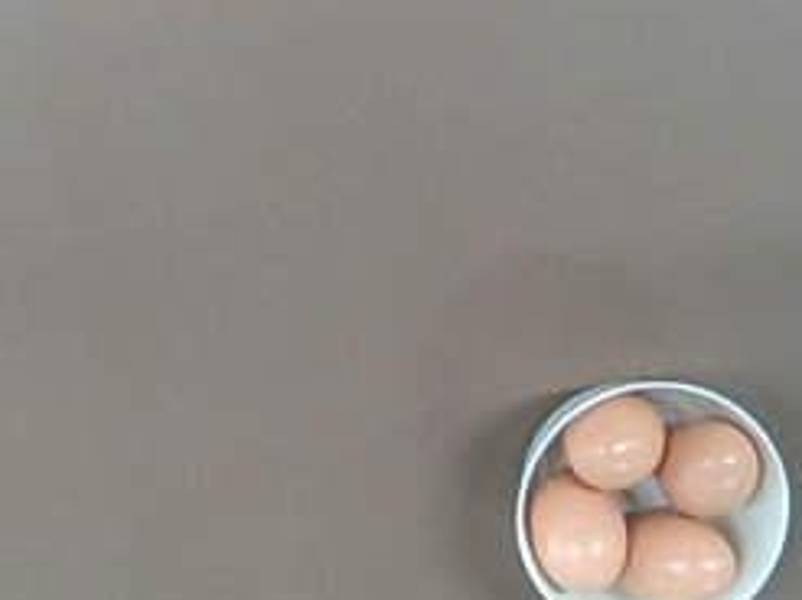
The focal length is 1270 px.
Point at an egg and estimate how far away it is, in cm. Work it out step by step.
Pixel: (575, 526)
Opposite edges: (577, 477), (577, 591)
Span in pixels = 591 - 477 = 114 px
Physical span ≈ 4.8 cm
Depth = focal length × physical span / span in pixels = 1270 × 4.8 / 114 = 53.5 cm
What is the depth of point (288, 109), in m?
0.566
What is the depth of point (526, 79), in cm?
56.4
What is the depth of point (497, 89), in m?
0.565
